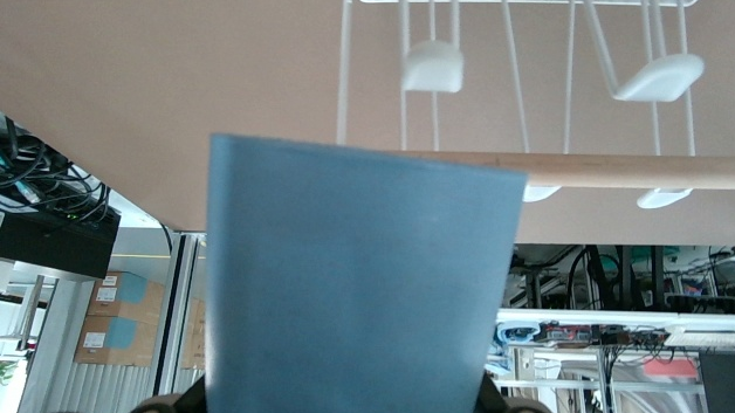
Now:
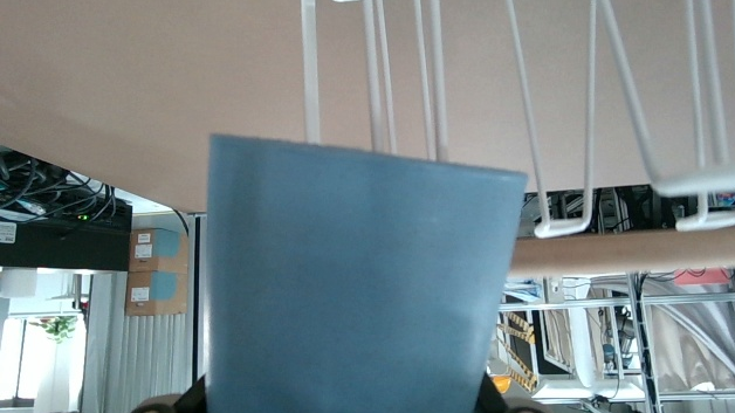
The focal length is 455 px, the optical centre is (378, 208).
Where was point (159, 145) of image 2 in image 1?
[169, 142]
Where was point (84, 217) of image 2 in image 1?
[73, 216]
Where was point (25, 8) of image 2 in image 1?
out of view
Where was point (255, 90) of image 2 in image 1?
[273, 90]
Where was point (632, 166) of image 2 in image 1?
[603, 221]
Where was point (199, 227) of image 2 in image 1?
[182, 247]
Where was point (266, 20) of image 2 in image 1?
[298, 16]
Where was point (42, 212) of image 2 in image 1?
[36, 201]
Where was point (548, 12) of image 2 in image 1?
[535, 39]
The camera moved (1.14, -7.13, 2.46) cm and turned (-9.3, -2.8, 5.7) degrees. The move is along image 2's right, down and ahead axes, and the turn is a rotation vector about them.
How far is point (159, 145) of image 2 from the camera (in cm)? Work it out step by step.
In image 1: (169, 142)
Lens distortion: small
Corrected for the turn = (169, 142) rotated by (9.3, 2.8, -5.7) degrees = (180, 87)
Parallax in y = 87 - 145 = -58 px
Pixels from centre = 87 - 208 = -121 px
Depth = (focal length * move down - pixels from centre * move ahead) / parallax = (455 * (-7.13) - (-121) * 2.46) / (-58) = (-3244.15 - (-297.66)) / (-58) = -2946.49 / (-58) = 50.8 cm
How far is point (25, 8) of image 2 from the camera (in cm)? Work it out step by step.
In image 1: out of view, so can't triangulate
Depth: about 27.5 cm
